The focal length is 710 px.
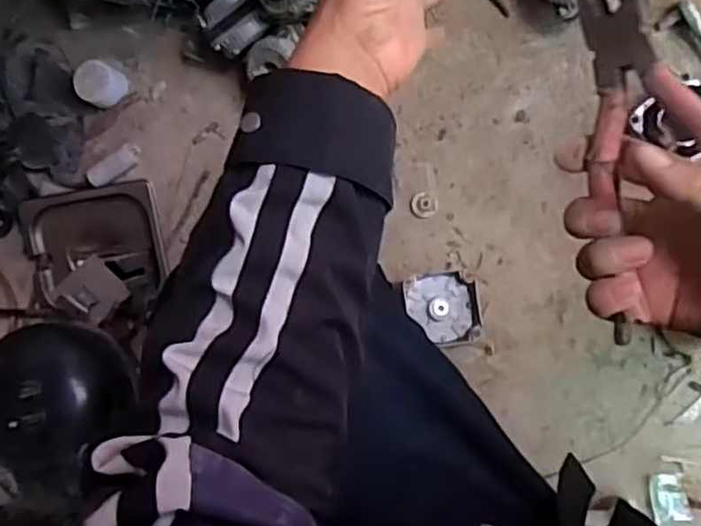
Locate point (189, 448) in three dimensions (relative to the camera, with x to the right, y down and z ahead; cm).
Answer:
(-6.2, 7.1, 27.1)

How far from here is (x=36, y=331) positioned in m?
0.638

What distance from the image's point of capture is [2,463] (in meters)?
0.639

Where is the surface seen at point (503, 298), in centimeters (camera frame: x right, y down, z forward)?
(17.0, 3.9, 80.5)

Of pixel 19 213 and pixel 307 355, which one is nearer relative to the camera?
pixel 307 355

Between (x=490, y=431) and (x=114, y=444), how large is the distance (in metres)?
0.243

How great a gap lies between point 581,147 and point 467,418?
176 millimetres

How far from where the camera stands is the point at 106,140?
2.784 ft

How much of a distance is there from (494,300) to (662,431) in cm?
21.8

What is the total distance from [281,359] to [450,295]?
1.686 ft

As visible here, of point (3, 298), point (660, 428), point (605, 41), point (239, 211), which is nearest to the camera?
point (239, 211)

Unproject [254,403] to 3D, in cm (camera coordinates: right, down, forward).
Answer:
(-4.2, 6.1, 30.6)

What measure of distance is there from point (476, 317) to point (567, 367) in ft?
0.369

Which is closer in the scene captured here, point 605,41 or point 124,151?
point 605,41

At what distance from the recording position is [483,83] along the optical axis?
0.811 metres

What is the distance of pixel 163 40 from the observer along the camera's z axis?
83.5 centimetres

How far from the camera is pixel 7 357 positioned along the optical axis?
62.7cm

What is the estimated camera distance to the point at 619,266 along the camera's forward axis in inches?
13.65

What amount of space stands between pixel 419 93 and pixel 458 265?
0.207 m

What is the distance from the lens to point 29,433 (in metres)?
0.641

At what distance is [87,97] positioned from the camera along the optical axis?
2.686ft

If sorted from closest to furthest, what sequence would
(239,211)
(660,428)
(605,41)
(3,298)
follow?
1. (239,211)
2. (605,41)
3. (660,428)
4. (3,298)
